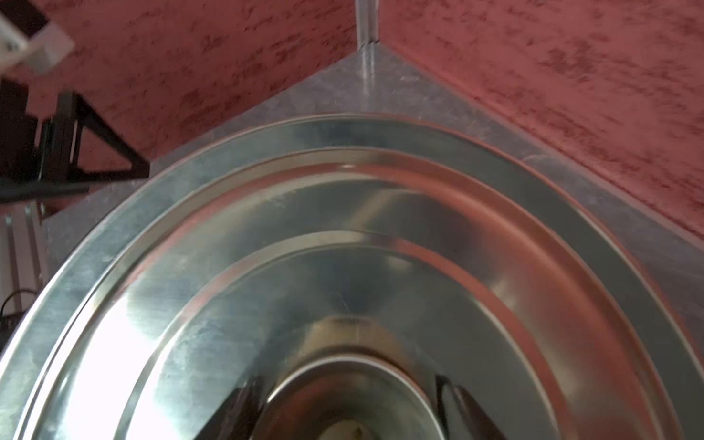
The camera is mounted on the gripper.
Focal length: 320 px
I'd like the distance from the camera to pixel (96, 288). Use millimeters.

114 millimeters

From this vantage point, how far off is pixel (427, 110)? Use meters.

0.59 meters

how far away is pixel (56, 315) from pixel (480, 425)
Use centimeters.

14 centimeters

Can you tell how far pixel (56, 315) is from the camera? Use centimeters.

11 centimeters

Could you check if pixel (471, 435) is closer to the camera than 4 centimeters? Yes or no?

no

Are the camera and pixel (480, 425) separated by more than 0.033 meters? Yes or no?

yes

